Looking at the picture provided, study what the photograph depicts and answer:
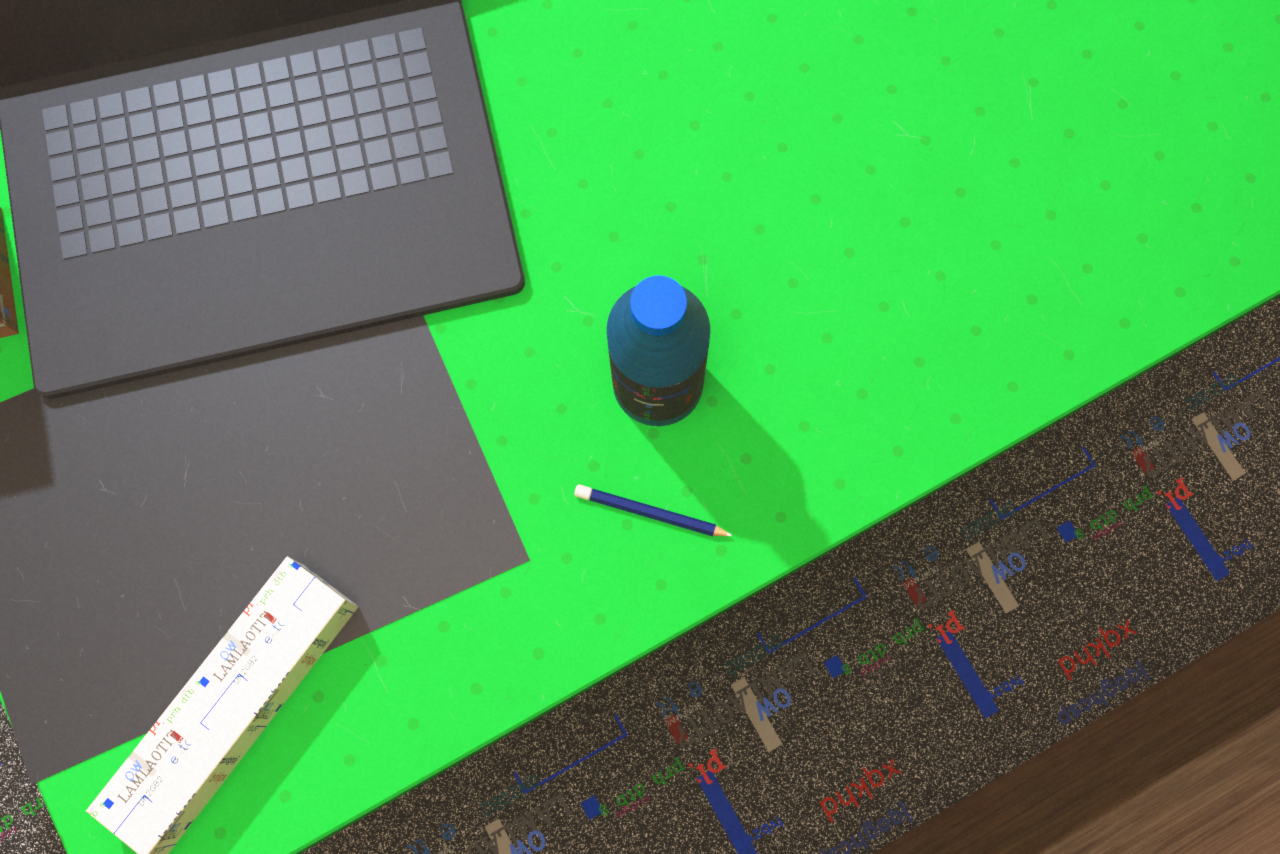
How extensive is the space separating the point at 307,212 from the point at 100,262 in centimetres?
13.9

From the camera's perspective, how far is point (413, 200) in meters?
0.88

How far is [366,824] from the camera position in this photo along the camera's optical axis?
1.58 metres

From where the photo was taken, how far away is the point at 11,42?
2.860ft

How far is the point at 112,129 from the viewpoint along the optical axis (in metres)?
0.89

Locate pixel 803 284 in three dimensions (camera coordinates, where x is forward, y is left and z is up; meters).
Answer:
(0.877, -0.109, 0.095)

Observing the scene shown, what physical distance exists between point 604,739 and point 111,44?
100.3 cm

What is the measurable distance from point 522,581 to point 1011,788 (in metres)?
0.85

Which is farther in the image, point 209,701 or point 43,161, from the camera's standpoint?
point 43,161

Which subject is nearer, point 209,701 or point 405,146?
point 209,701

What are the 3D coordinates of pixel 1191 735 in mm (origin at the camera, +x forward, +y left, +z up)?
(1214, -507, -284)

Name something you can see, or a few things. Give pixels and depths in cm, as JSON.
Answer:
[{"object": "box", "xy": [222, 710], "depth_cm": 77.6}, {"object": "pencil", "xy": [649, 511], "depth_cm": 83.4}]

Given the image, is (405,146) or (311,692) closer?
(311,692)

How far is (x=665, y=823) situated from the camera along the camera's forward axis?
157.4 cm

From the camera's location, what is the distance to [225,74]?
2.960 ft

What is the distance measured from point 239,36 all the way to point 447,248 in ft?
0.69

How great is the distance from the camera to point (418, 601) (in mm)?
829

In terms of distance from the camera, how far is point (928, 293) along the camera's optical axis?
2.868ft
